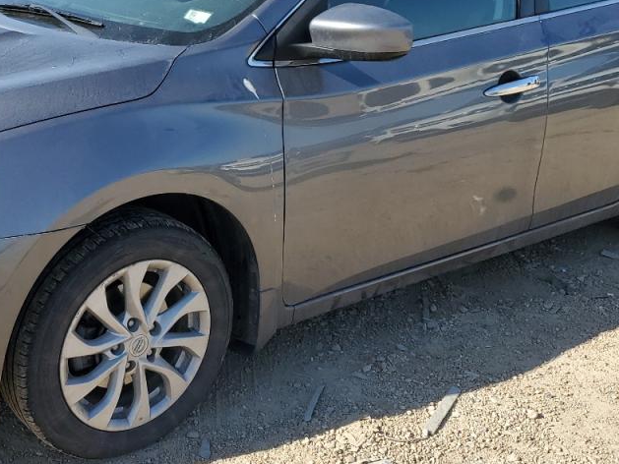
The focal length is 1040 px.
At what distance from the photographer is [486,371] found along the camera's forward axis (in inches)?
154

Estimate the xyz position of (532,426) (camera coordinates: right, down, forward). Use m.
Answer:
(0.72, 0.63, 3.58)

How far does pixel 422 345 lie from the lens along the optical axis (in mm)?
4033

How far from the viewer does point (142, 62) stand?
9.99 ft

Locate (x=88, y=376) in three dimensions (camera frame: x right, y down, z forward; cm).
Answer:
(-64, 42, 298)

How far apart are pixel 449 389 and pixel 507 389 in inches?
8.1

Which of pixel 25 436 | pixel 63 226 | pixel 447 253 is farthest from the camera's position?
pixel 447 253

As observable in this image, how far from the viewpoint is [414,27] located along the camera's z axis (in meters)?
3.65

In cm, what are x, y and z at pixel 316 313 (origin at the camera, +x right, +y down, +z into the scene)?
(2, 27, 358)

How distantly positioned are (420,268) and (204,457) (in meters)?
1.11

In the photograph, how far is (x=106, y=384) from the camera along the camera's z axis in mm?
3066

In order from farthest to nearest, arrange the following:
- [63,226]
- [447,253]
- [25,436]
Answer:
[447,253], [25,436], [63,226]

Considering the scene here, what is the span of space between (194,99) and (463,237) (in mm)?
1340

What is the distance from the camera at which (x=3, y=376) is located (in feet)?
9.40

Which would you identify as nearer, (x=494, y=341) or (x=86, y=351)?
(x=86, y=351)

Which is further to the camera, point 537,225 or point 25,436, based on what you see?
point 537,225

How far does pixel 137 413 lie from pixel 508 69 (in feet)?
6.00

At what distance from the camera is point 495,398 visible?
3.72 meters

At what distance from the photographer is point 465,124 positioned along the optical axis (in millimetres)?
3731

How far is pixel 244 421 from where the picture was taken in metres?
3.44

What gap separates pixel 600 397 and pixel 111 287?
182cm

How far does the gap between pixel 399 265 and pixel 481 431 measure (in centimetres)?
63

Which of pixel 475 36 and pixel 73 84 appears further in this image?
pixel 475 36
